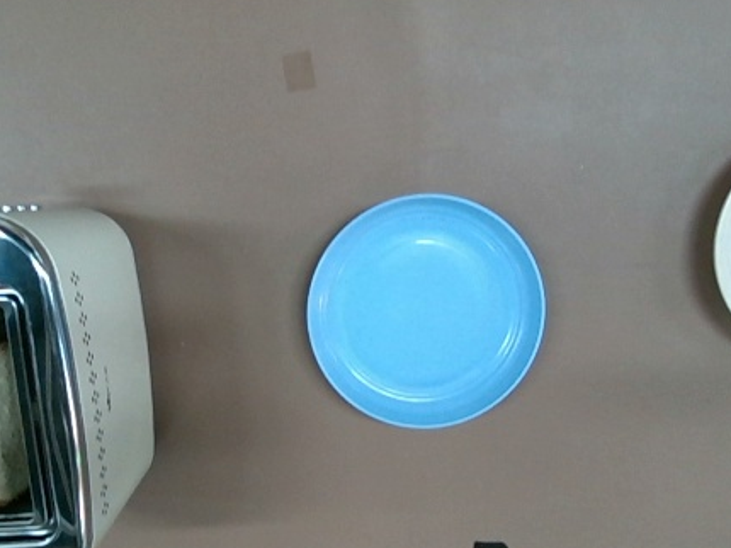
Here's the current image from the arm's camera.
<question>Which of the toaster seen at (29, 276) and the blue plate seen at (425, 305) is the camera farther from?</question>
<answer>The blue plate.</answer>
